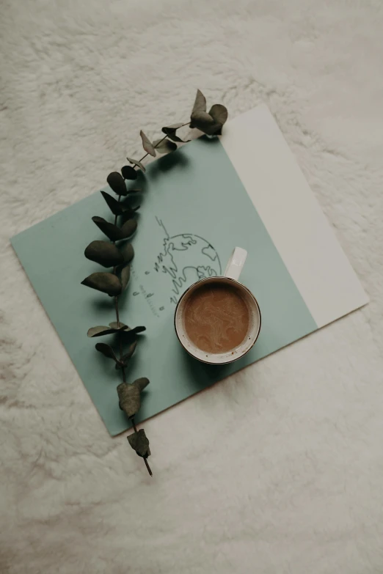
(1) I'd like the distance from the camera to the teal paper card at column 158, row 276.
Options: 75.1 cm | 11.1 cm | 21.0 cm | 39.7 cm
Solution: 75.1 cm
(2) how far away is the spot at pixel column 333, row 138 from the white coffee mug at column 247, row 300
Options: 20.0 cm | 71.7 cm | 37.9 cm | 10.6 cm
Solution: 20.0 cm
(3) I want to know how far the eucalyptus branch at column 125, row 254 is from the camera.
Options: 7.0 cm | 33.7 cm | 15.4 cm | 73.8 cm
Solution: 73.8 cm
(4) How far is the white coffee mug at column 247, row 300 from me, looking through this camera?
Options: 42.5 cm | 71.9 cm
Solution: 71.9 cm
